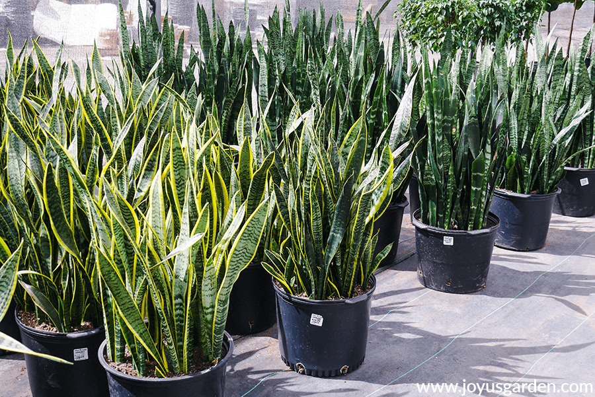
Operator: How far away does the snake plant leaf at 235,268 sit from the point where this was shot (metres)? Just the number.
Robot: 1.84
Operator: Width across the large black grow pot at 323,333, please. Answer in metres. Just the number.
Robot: 0.25
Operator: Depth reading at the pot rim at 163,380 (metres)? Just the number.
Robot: 1.80
